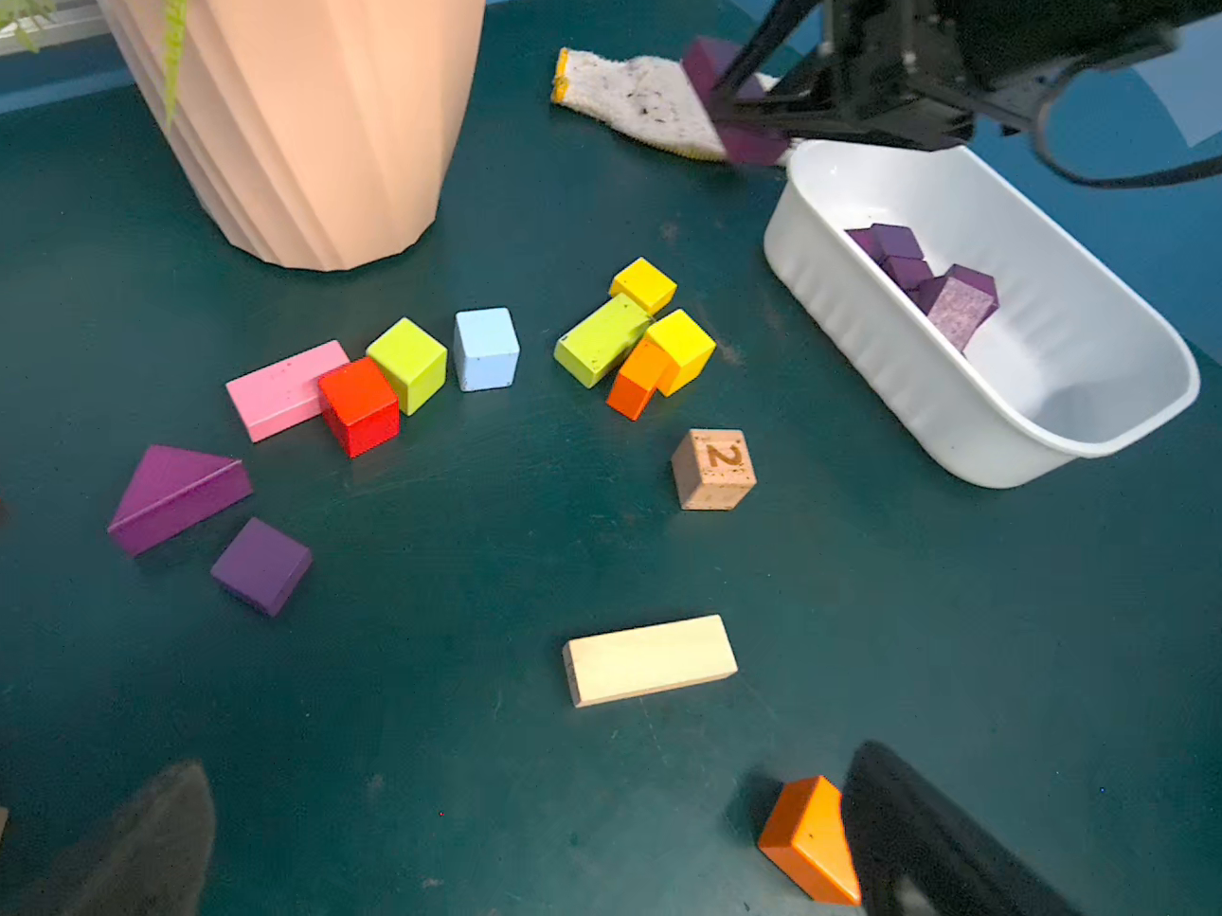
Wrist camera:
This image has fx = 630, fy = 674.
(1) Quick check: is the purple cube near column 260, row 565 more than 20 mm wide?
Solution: yes
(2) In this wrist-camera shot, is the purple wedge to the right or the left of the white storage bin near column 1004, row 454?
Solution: left
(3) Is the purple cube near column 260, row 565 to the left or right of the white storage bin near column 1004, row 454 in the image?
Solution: left
